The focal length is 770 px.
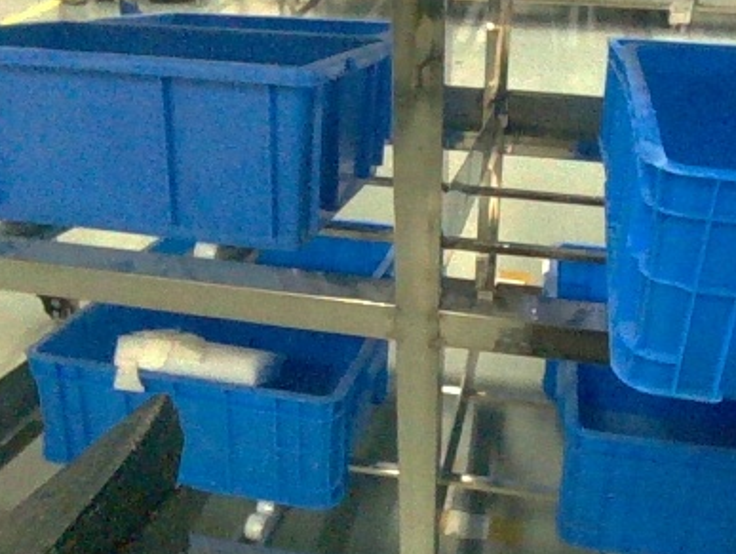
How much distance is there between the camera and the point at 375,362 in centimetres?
106.8

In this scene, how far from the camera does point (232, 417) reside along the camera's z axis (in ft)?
3.15

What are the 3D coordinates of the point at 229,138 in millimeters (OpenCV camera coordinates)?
(-122, -123, 686)

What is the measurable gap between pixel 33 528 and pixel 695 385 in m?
0.48

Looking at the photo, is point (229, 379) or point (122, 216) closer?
point (122, 216)

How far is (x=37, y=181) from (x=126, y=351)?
0.28 m

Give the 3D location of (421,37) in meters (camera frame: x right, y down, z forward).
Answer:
(0.037, -0.167, 0.527)

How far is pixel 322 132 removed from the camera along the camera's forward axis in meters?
0.70

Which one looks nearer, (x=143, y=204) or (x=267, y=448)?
(x=143, y=204)

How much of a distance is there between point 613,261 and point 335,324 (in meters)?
0.24

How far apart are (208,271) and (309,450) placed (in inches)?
13.08

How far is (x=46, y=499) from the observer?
8.2cm

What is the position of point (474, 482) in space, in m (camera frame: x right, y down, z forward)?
(0.153, 0.295, 1.113)

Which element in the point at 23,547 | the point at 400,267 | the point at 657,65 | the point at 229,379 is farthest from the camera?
the point at 229,379

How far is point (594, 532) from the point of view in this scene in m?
0.91

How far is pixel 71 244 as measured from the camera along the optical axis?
785 mm

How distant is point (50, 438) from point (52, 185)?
0.44m

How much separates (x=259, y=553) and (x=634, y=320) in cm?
60.7

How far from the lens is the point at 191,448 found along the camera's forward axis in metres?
1.00

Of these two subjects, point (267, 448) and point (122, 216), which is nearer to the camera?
point (122, 216)

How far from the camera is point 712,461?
0.82 metres

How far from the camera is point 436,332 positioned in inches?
25.85

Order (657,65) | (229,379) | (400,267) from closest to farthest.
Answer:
(400,267)
(657,65)
(229,379)
